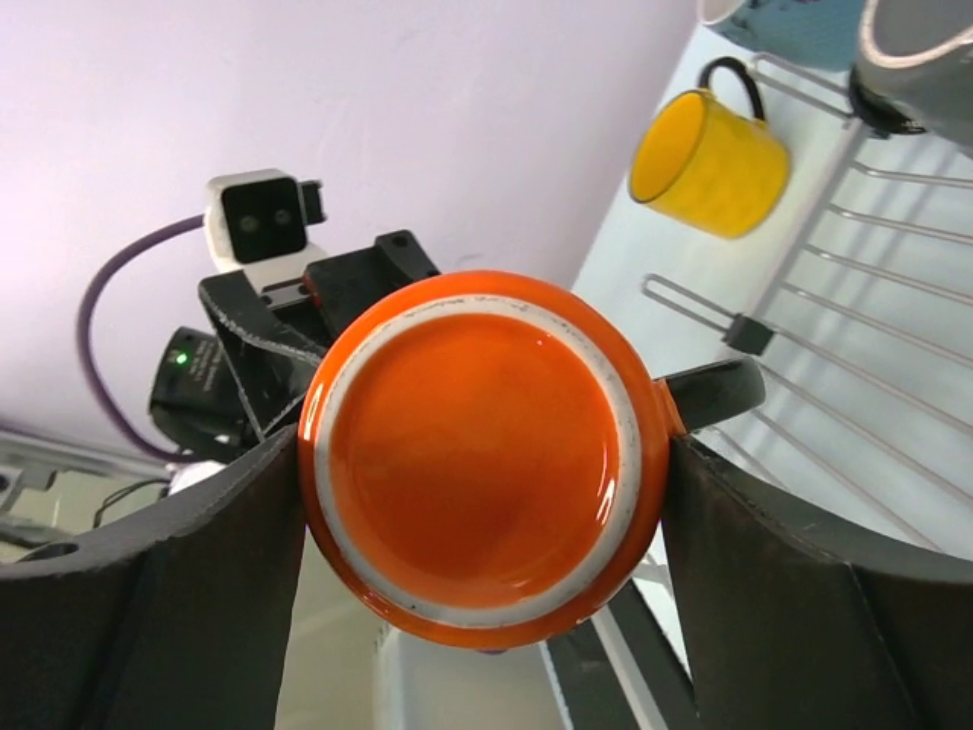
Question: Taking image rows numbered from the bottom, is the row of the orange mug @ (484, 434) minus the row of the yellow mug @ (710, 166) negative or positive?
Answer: negative

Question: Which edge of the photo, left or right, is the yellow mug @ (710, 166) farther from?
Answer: left

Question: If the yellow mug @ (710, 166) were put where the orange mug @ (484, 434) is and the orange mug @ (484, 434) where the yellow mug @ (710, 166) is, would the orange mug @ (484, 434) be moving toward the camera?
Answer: no

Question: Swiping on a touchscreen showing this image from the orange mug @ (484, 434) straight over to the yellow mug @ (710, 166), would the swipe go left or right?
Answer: right

